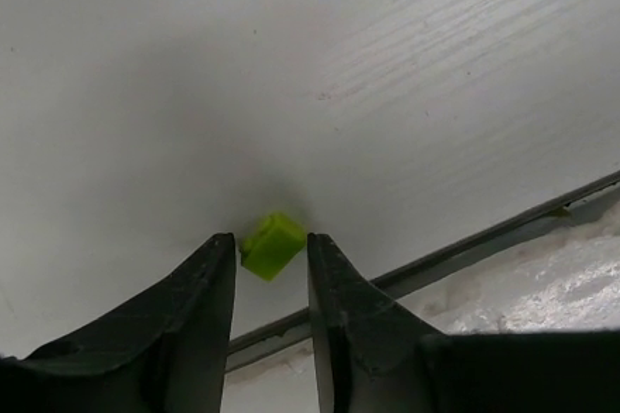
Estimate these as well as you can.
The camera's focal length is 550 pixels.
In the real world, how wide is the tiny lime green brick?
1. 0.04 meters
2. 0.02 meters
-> 2. 0.02 meters
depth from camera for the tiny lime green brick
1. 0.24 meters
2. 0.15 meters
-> 2. 0.15 meters
